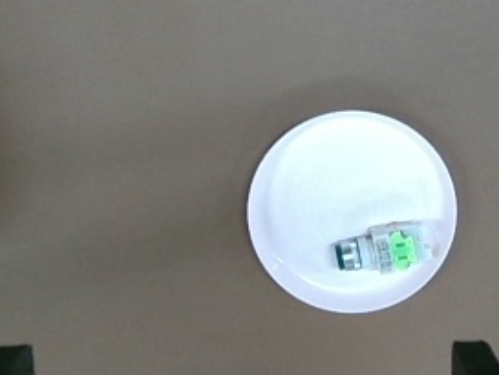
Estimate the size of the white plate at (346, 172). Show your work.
Physical span ≈ 18.5 cm
Edges: (247, 212), (456, 212)
Span in pixels = 456 - 247 = 209 px
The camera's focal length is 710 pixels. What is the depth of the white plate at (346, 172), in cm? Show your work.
Depth = focal length * physical span / span in pixels = 710 * 18.5 / 209 = 62.8 cm
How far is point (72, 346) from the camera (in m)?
0.67
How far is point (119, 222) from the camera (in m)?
0.65
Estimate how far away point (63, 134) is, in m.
0.65
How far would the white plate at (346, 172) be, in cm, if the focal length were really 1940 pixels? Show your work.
Depth = focal length * physical span / span in pixels = 1940 * 18.5 / 209 = 171.7 cm
